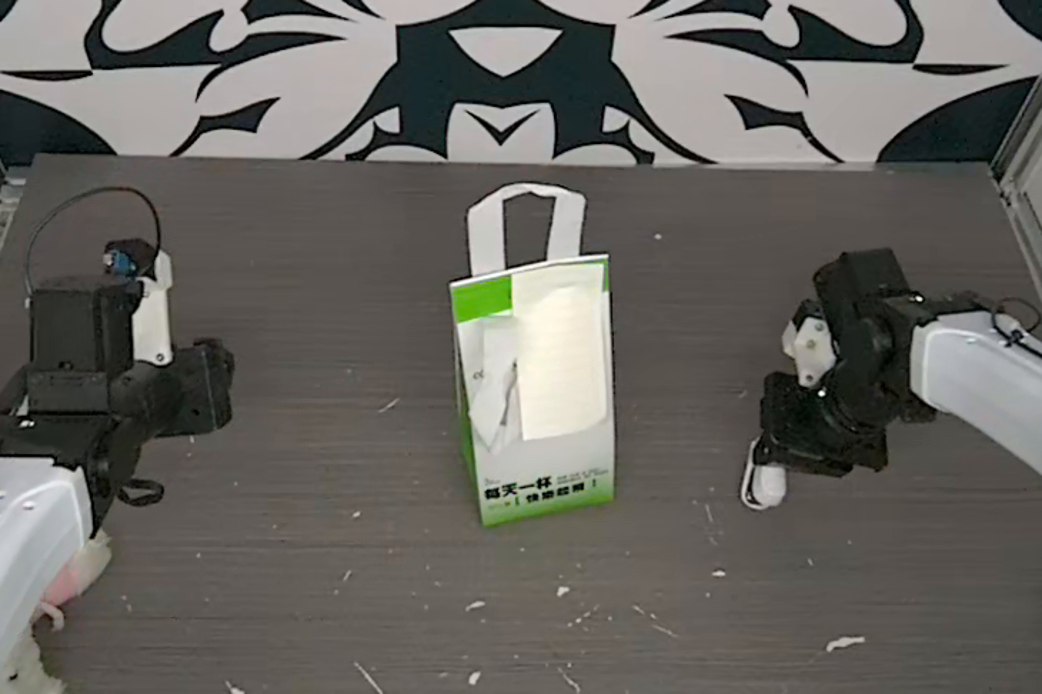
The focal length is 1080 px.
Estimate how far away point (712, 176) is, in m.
1.259
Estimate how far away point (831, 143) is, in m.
1.260
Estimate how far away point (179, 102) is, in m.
1.195
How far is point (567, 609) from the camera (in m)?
0.911
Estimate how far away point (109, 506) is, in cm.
64.5
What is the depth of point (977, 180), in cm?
125.7
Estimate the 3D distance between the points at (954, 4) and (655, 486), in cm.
59.0
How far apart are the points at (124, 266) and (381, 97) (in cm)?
48.4
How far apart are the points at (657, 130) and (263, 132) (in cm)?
45.0
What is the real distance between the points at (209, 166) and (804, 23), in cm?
67.1
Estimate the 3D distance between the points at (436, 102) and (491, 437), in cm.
51.8
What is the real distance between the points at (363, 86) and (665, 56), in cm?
32.6
